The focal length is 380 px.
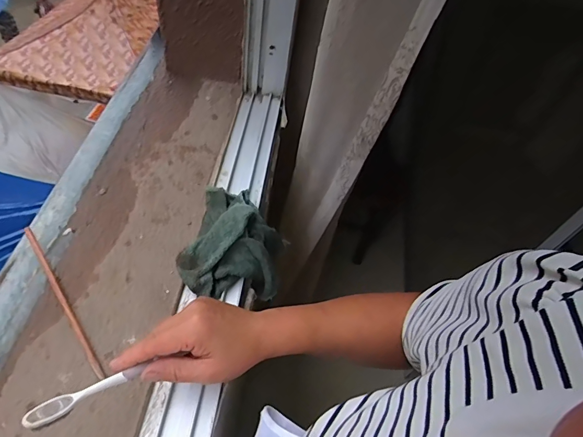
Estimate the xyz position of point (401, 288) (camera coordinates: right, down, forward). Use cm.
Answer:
(46.0, 29.1, 159.2)

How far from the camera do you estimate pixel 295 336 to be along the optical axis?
0.378 meters

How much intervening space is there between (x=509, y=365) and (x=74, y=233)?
0.474 meters

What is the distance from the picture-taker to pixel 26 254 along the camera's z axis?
17.75 inches

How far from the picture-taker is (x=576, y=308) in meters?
0.210

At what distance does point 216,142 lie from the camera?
0.588m

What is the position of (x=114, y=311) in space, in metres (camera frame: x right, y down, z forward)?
(-0.196, 0.102, 0.421)

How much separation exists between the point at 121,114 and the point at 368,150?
399 mm

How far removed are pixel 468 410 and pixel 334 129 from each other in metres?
0.486

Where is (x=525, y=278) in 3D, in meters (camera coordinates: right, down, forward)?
(0.152, 0.039, 0.247)

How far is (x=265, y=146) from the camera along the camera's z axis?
586 mm

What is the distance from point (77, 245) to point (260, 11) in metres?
0.405

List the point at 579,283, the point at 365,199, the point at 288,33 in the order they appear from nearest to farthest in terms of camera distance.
the point at 579,283, the point at 288,33, the point at 365,199

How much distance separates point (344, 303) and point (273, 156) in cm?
27.8

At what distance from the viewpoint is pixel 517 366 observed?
0.707ft

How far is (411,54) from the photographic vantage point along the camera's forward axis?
0.467 meters

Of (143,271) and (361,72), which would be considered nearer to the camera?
(143,271)

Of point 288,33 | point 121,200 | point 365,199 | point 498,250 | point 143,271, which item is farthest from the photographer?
point 498,250

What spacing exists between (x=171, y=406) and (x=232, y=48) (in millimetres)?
515

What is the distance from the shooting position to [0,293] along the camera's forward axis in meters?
0.421

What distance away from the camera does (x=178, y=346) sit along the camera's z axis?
0.330m

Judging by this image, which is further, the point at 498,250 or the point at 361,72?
the point at 498,250

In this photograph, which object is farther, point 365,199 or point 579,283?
point 365,199
